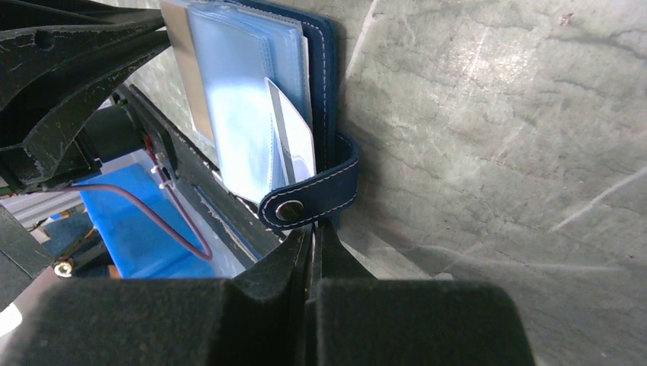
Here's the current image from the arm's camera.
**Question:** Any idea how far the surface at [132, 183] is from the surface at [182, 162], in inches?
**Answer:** 11.6

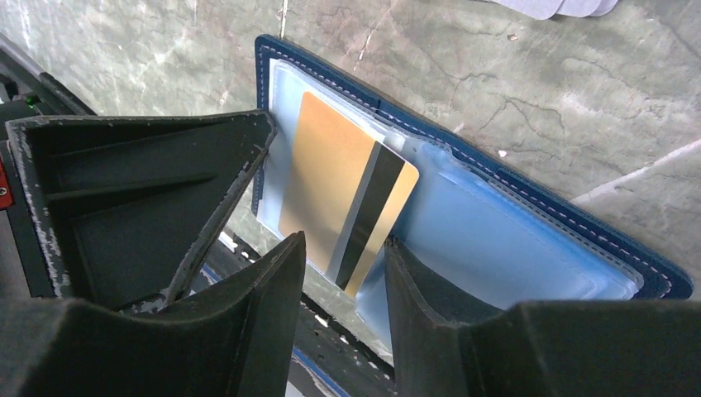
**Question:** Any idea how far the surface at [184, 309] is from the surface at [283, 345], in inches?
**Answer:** 1.7

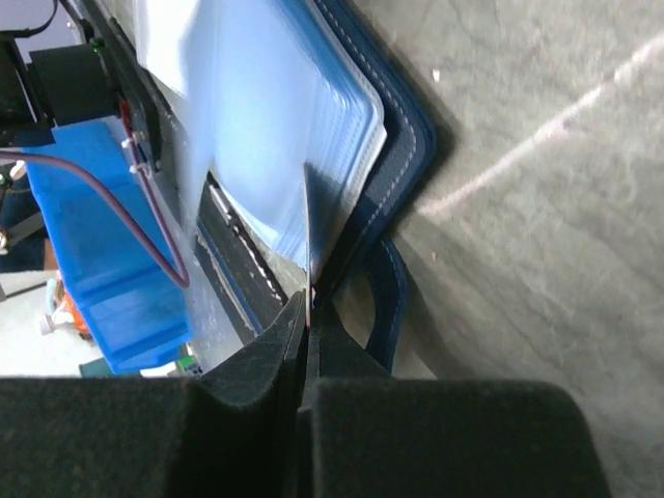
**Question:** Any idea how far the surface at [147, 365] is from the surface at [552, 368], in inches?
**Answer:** 25.0

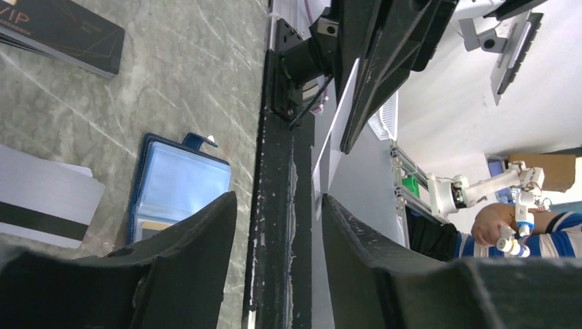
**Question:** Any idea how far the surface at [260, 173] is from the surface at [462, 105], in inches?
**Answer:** 55.6

